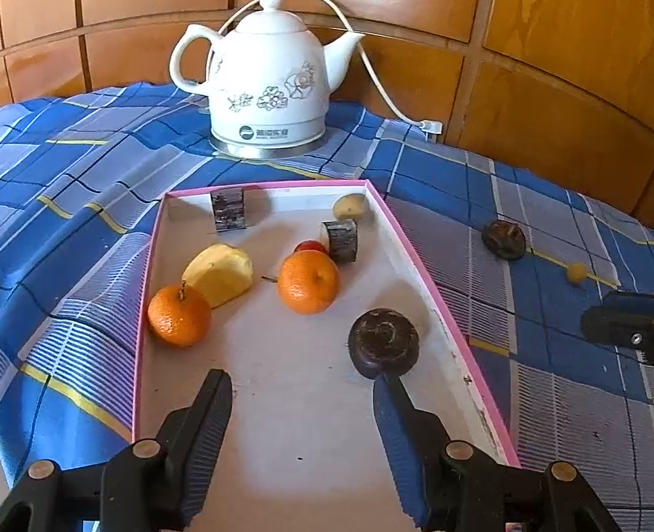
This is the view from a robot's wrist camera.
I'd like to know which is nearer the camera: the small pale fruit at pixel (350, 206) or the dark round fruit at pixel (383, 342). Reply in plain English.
In this photo, of the small pale fruit at pixel (350, 206) and the dark round fruit at pixel (383, 342), the one closer to the camera is the dark round fruit.
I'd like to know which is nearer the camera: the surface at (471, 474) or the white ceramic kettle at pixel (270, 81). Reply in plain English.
In this photo, of the surface at (471, 474) and the white ceramic kettle at pixel (270, 81), the one closer to the camera is the surface at (471, 474).
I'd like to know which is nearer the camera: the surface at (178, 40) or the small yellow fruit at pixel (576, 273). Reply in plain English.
In this photo, of the surface at (178, 40) and the small yellow fruit at pixel (576, 273), the one closer to the camera is the small yellow fruit at pixel (576, 273).
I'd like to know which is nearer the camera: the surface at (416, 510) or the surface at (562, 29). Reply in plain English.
In this photo, of the surface at (416, 510) and the surface at (562, 29), the one closer to the camera is the surface at (416, 510).
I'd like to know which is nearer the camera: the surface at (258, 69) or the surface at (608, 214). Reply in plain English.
In this photo, of the surface at (258, 69) and the surface at (608, 214), the one closer to the camera is the surface at (258, 69).
